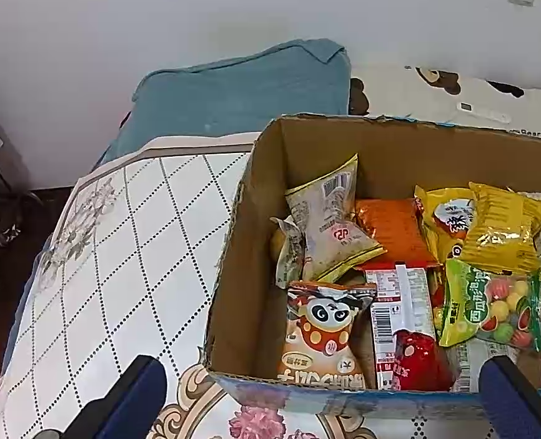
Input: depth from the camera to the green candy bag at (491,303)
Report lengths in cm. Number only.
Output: 26.1
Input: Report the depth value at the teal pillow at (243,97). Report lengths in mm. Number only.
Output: 1110
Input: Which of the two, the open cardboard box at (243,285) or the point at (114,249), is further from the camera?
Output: point at (114,249)
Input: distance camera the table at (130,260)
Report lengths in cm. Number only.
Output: 41.0
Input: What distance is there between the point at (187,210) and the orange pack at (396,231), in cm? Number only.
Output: 23.8
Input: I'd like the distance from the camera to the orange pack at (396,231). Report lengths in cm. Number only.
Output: 33.8
